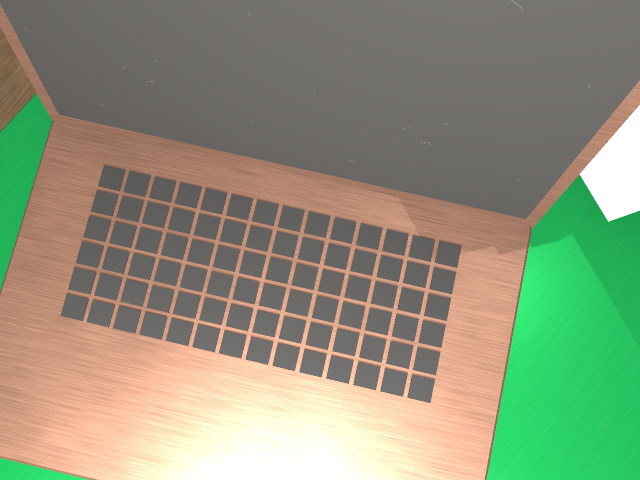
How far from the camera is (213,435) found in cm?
39.6

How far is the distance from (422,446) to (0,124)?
1213mm

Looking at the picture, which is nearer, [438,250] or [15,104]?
[438,250]

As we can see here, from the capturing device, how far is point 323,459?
39.4cm

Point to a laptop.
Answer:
[289,227]

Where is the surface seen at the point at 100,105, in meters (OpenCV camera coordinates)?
(-0.149, -0.092, 0.398)

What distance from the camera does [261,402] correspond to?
399 mm

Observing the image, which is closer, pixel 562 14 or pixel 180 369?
pixel 562 14

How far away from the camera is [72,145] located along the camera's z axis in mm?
425

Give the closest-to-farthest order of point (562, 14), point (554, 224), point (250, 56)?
point (562, 14) → point (250, 56) → point (554, 224)

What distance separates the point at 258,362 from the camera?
40.2 centimetres

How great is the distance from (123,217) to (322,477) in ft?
0.745

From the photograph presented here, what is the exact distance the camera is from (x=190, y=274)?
16.17 inches

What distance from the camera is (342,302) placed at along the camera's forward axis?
0.409 m

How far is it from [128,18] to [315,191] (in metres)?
0.167

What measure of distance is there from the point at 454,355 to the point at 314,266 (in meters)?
0.115

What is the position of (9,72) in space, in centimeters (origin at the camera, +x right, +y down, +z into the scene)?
(-67.8, -36.6, 127.5)

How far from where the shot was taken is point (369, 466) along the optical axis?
0.393 meters
